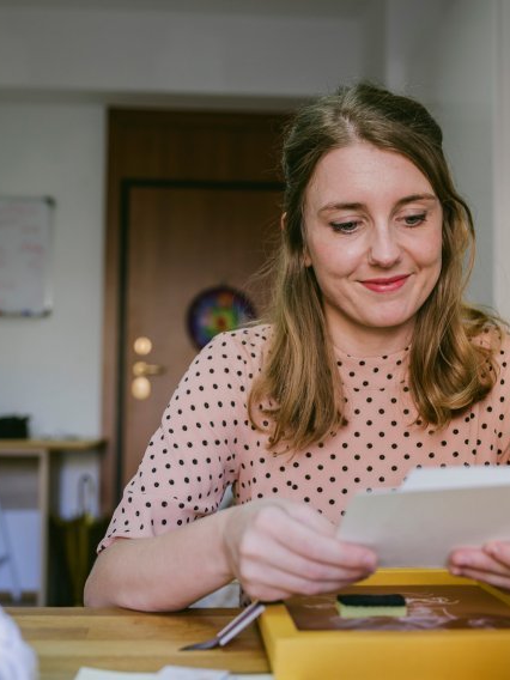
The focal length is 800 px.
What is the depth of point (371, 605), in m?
0.73
